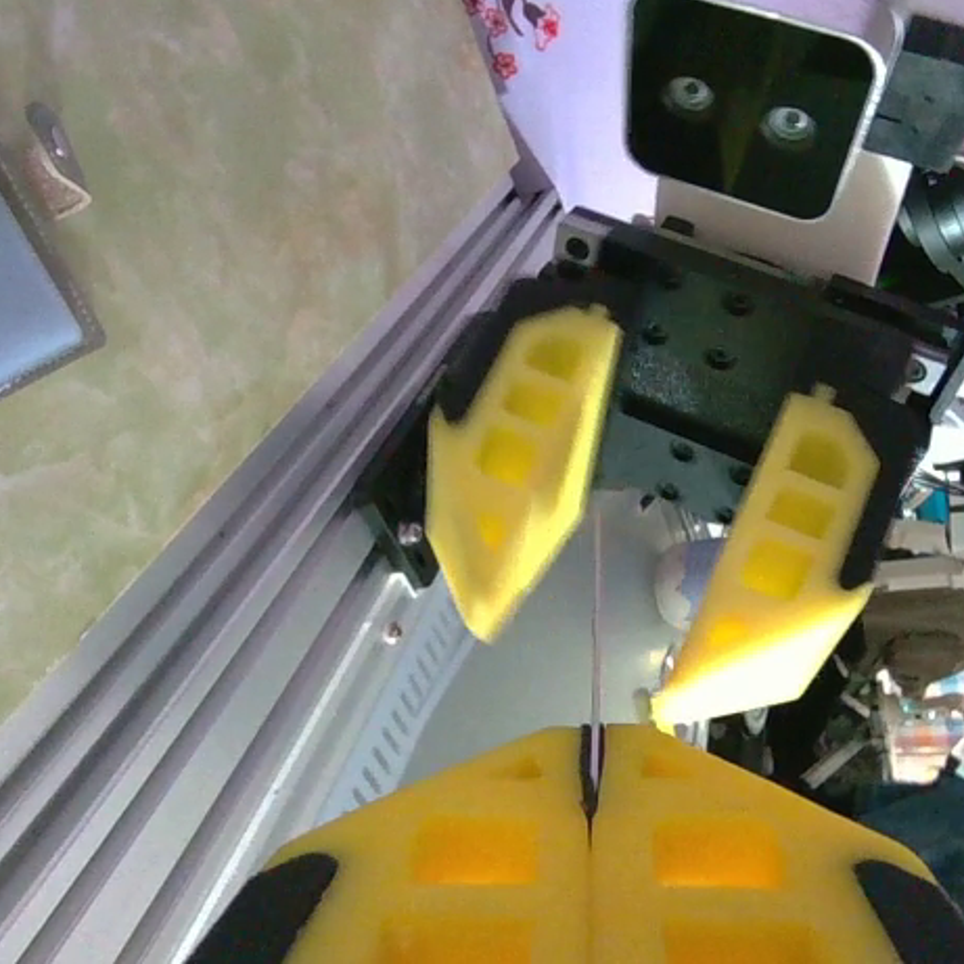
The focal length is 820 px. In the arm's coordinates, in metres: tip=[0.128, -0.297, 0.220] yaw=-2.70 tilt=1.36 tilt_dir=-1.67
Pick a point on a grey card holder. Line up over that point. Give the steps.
Grey card holder: at (3, 316)
Going straight down, the gripper lands: left of the image
Offset right in the image ~ 0.017 m
Offset up in the image ~ 0.130 m
Image right, in the arm's axes = (cos(yaw), sin(yaw)) = (cos(-2.70), sin(-2.70)) = (-0.904, -0.427)
Image up, in the arm's axes = (-sin(yaw), cos(yaw)) = (0.427, -0.904)
Move = offset right * image right + offset up * image up = 0.017 * (-0.904, -0.427) + 0.130 * (0.427, -0.904) = (0.040, -0.125) m
Target = tip + move = (0.128, -0.297) + (0.040, -0.125) = (0.168, -0.422) m
Distance to move = sqrt(0.040**2 + (-0.125)**2) = 0.131 m
Lined up before the move (within 0.02 m)? 0.131 >= 0.02, so no
